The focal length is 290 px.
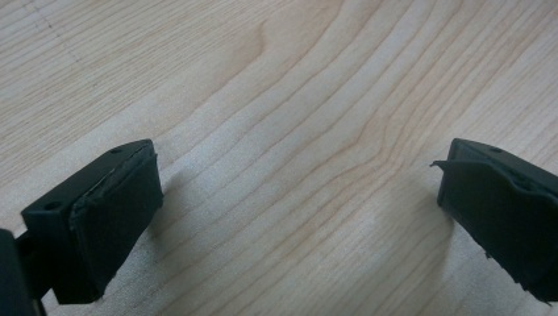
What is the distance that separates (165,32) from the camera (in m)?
0.12

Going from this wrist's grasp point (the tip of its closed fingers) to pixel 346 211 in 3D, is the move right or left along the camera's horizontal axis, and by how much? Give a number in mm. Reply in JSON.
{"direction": "right", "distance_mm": 18}

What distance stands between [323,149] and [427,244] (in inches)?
1.78

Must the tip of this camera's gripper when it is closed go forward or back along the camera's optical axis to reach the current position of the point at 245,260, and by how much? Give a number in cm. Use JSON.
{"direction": "back", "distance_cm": 1.9}

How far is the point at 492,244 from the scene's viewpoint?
7.0cm

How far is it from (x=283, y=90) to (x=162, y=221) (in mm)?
64

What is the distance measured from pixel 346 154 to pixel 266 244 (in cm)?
4.1

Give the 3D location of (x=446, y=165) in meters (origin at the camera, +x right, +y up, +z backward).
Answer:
(0.048, -0.002, -0.082)

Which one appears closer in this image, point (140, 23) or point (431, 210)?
point (431, 210)

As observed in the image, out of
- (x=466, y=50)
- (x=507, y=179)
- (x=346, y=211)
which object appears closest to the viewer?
(x=507, y=179)

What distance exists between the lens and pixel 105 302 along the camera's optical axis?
84mm

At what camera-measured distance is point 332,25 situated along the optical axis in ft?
0.41

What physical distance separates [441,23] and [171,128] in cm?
12.3

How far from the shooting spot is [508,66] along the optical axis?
0.382 feet

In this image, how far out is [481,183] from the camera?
0.07 m

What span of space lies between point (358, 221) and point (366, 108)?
43 millimetres

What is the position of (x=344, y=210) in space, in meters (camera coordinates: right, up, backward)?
(0.021, -0.017, -0.094)

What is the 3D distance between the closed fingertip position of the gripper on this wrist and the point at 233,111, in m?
0.03

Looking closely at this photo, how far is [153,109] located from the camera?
0.11 metres

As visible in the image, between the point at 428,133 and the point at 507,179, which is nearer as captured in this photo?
the point at 507,179

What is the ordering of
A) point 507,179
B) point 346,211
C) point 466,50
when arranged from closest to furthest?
point 507,179, point 346,211, point 466,50

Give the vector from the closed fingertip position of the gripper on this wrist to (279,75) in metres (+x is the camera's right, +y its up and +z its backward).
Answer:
(-0.005, 0.028, -0.006)

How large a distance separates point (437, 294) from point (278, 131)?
2.85 inches

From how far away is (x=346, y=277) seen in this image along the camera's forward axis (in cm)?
8.7

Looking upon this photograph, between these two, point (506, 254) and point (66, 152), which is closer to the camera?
point (506, 254)

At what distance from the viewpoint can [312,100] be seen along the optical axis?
0.11 m

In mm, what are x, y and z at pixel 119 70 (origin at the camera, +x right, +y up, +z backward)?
(-65, 36, -115)
